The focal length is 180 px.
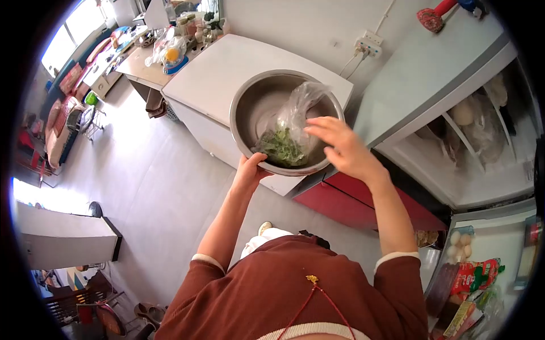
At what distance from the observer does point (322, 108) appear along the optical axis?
1.845 ft

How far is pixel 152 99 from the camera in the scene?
1.017m

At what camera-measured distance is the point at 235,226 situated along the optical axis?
0.391 meters

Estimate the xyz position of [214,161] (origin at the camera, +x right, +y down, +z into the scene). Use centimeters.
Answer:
(-56.9, -14.0, 139.4)

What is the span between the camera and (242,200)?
1.300 ft

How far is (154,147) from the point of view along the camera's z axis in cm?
135.1

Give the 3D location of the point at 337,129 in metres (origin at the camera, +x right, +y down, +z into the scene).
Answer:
(0.098, -0.088, 0.295)

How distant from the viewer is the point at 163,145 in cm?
136.2

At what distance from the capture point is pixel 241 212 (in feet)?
1.312

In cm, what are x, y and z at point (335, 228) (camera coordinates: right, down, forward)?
(52.5, 49.5, 160.6)

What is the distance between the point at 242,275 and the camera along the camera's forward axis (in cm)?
23.5

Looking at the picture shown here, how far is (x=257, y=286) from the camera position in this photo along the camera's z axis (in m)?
0.195
